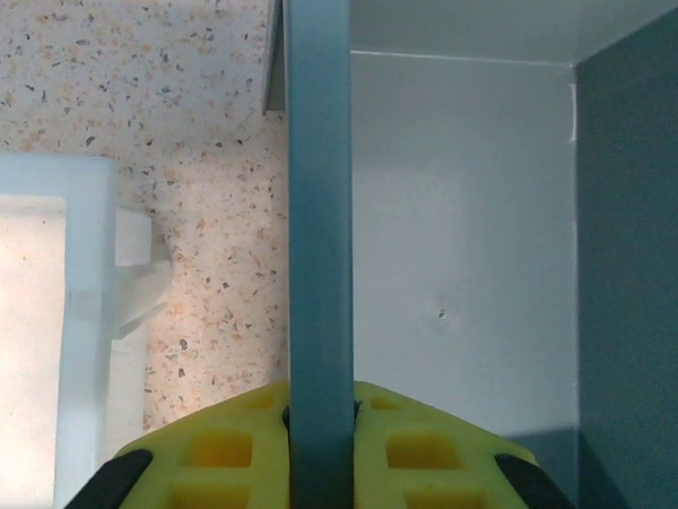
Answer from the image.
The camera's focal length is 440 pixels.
Of the dark grey bin at <463, 255> and the translucent white bin at <23, 311>, which is nearer to your fingertips?
Answer: dark grey bin
